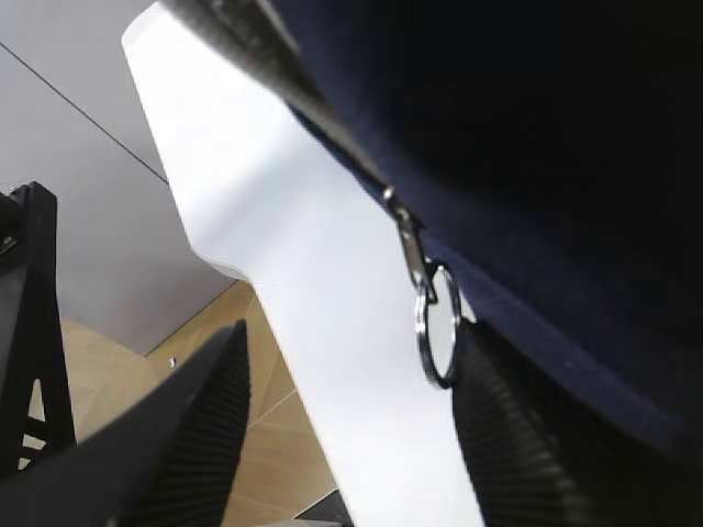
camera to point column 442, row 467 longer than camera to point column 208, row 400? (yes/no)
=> Yes
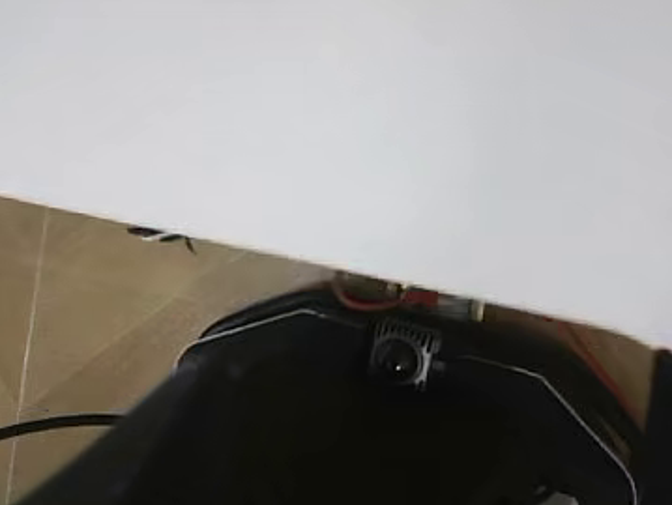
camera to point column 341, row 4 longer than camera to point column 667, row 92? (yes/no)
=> Yes
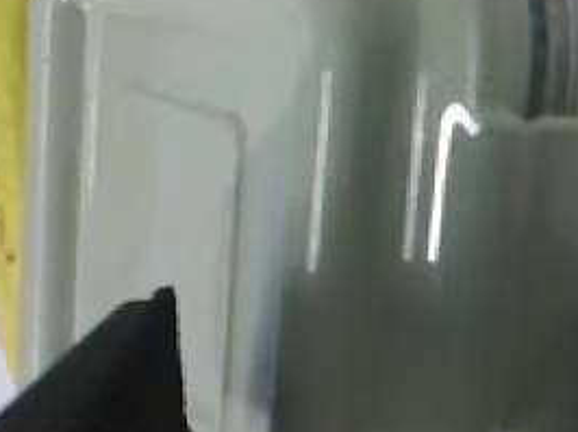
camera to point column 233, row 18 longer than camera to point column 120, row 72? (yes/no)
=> No
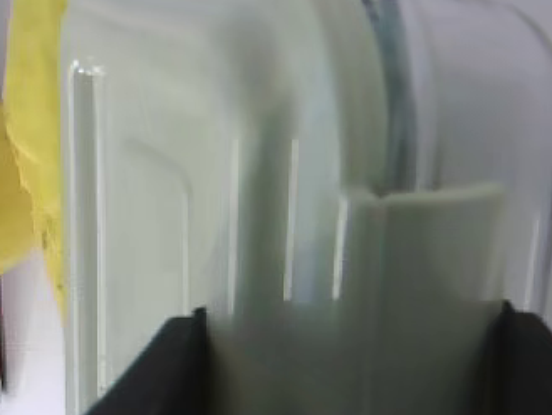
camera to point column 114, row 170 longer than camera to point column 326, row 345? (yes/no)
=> Yes
